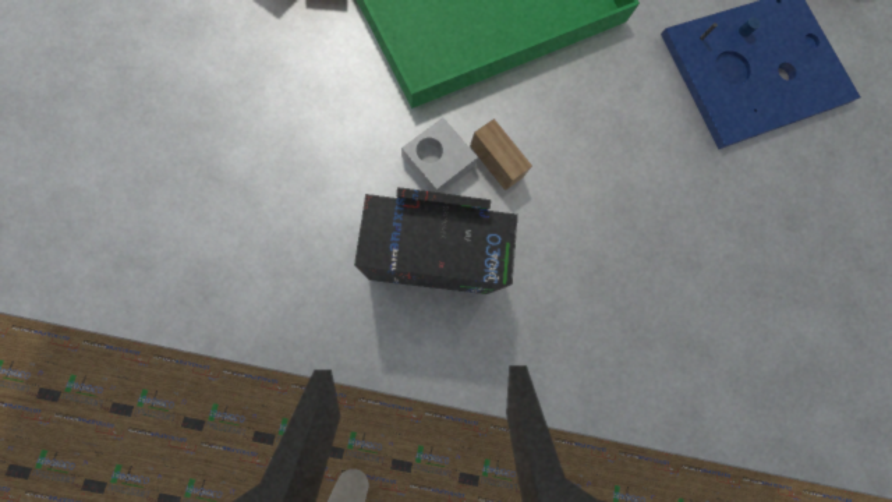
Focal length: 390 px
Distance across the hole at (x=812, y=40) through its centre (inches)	0.9 inches
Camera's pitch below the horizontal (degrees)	79 degrees
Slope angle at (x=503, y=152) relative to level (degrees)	1 degree
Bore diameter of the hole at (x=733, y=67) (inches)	1.9 inches
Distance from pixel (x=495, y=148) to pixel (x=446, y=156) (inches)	2.2 inches
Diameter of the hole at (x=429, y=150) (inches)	1.2 inches
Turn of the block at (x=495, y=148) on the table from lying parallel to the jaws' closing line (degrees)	54 degrees
